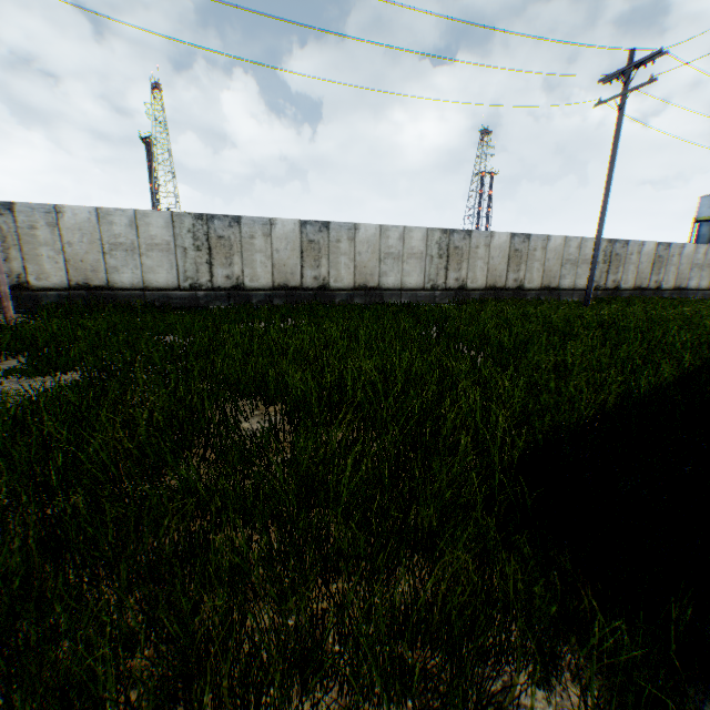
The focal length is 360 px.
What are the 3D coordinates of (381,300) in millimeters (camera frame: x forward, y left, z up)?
(17016, -1250, 2632)

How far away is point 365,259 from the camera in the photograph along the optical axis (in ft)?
53.6

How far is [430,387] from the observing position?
444cm

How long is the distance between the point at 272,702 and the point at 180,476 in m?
1.72

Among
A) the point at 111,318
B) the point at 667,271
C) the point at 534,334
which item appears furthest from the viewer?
the point at 667,271

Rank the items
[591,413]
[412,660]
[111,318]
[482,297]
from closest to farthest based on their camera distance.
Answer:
[412,660] → [591,413] → [111,318] → [482,297]

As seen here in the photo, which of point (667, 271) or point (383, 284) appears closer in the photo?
point (383, 284)

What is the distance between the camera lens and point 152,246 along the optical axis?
44.6 ft

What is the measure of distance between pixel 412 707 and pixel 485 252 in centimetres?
1913

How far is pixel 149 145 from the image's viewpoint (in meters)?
70.4

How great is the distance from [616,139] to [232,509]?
18.6m

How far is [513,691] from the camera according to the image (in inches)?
53.2

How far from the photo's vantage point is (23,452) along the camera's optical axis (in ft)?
10.5

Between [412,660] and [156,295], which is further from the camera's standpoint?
[156,295]

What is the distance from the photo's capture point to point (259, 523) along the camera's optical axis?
2.37 metres

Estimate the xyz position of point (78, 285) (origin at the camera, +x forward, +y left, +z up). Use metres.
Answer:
(13.15, 10.25, 2.57)

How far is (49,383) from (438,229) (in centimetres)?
1593

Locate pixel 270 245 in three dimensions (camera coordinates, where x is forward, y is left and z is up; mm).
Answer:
(14922, 3567, 4593)

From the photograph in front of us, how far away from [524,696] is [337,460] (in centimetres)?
175

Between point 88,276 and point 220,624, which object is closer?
point 220,624

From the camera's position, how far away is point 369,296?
662 inches

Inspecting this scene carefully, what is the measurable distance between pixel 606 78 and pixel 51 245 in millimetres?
21973

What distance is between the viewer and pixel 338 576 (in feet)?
6.73
